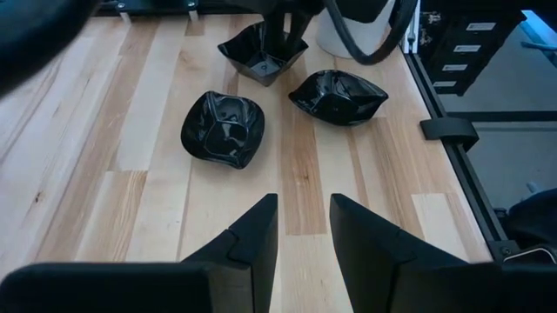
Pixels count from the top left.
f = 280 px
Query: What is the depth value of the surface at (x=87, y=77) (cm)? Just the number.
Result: 37.3
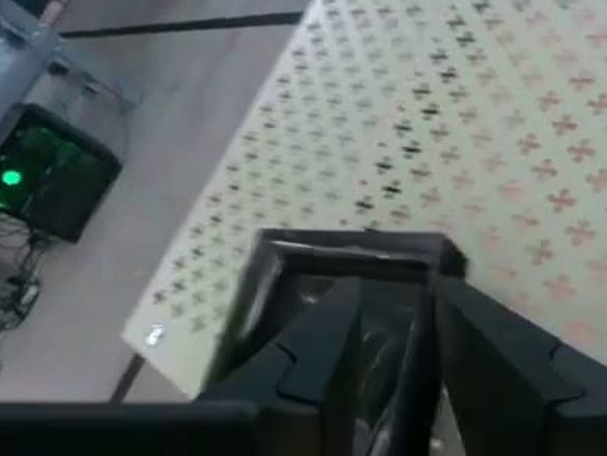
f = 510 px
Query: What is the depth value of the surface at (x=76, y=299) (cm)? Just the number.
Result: 236.8
